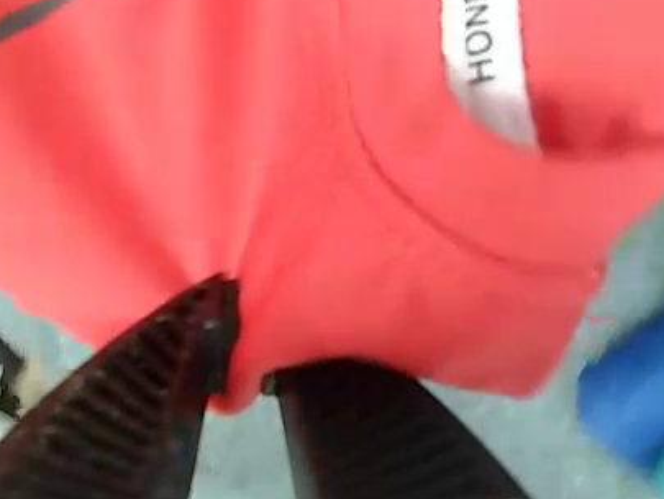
How far away does pixel <136, 361> sit from the point where this was shot? Measure in centimeters.
About 11.0 centimeters.

Please determine whether pixel <222, 87> is closer to the camera than pixel <641, 343>.
Yep.

Under 7 centimeters from the camera, pixel <240, 36>?
Nope.

Is pixel <197, 102> less than 20 centimeters from the camera?
Yep.

Looking at this photo, what's the depth of pixel <343, 468>? Measure in centimeters.
About 9.4 centimeters.

